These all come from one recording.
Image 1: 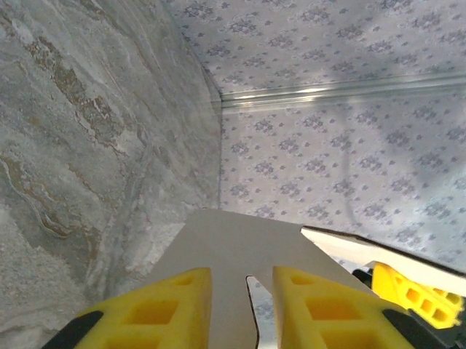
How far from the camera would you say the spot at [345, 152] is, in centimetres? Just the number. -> 70.3
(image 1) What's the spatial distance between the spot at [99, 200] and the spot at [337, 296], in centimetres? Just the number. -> 26.5
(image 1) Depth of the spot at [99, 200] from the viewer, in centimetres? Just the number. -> 28.1
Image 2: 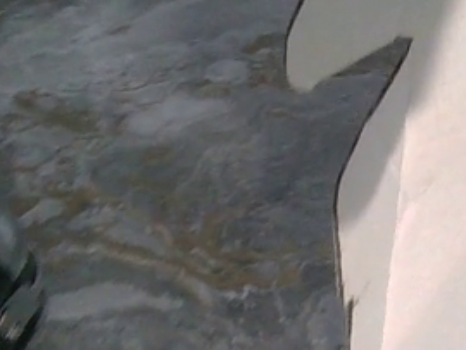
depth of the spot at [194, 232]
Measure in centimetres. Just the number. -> 25.3
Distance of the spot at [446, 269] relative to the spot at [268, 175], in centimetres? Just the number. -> 11.2
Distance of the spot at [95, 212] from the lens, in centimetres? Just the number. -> 25.4
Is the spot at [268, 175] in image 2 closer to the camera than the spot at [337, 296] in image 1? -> no
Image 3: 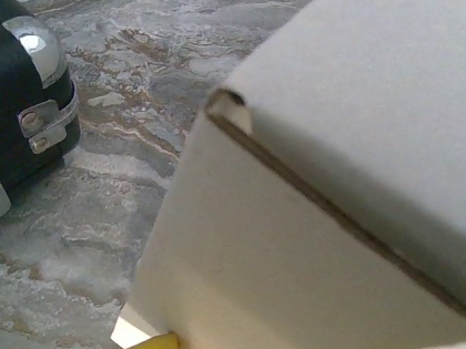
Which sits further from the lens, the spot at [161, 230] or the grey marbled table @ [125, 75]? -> grey marbled table @ [125, 75]
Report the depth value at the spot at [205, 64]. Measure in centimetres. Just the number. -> 22.7
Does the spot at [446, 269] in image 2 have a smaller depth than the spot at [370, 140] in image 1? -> yes
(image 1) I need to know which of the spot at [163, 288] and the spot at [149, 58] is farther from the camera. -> spot at [149, 58]
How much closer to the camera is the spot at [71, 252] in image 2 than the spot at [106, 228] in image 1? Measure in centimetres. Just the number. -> 4.6
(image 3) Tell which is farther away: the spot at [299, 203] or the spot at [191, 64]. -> spot at [191, 64]
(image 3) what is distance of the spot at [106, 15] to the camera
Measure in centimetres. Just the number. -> 23.8
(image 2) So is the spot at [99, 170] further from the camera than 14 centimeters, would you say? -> yes
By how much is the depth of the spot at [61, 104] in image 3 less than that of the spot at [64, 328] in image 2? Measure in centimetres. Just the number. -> 8.5
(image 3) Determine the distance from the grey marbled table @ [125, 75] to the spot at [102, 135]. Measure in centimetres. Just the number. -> 3.9
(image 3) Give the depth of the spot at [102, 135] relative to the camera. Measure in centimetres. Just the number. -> 19.3
